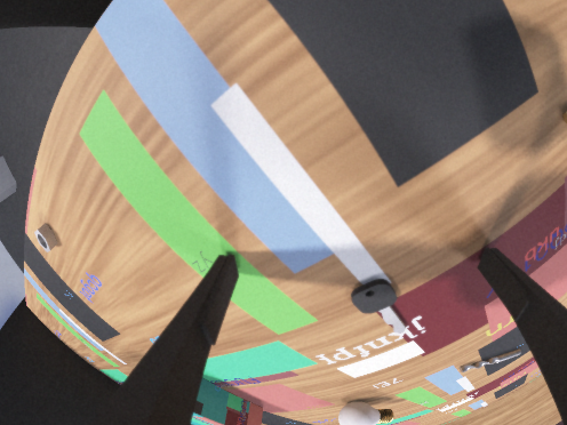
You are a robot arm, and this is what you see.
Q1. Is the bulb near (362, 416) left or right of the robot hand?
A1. right

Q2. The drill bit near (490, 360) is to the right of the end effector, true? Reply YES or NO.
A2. YES

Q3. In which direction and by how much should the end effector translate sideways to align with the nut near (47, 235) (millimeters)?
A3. left 189 millimeters

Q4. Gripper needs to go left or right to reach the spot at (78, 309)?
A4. left

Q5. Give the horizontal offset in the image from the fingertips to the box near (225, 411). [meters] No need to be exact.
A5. left 0.11 meters

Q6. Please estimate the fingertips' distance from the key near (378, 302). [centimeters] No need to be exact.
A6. 2 centimeters

